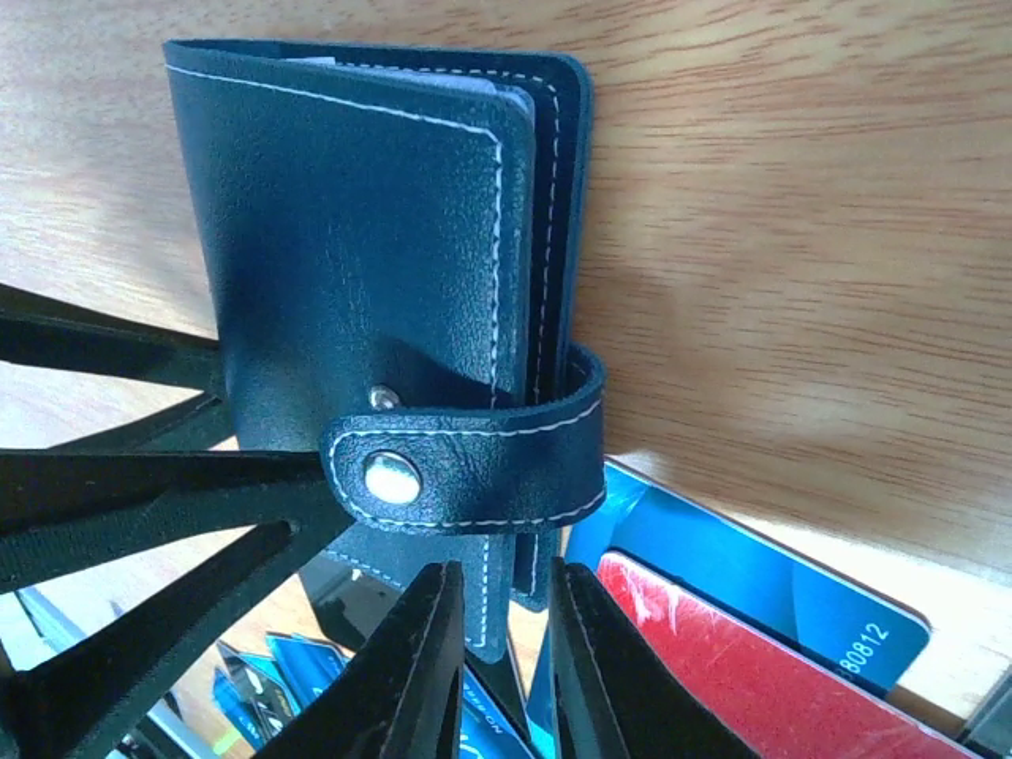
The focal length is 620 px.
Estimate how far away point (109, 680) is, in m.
0.100
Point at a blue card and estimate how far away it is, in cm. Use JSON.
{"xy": [792, 600], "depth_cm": 9.4}
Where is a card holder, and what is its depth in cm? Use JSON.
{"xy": [388, 193], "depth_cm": 8.3}
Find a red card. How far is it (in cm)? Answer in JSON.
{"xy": [792, 710], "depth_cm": 10.2}
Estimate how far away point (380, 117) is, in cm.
7.9
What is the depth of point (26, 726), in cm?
9.4
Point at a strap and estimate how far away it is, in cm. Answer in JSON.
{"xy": [500, 470], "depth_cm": 8.4}
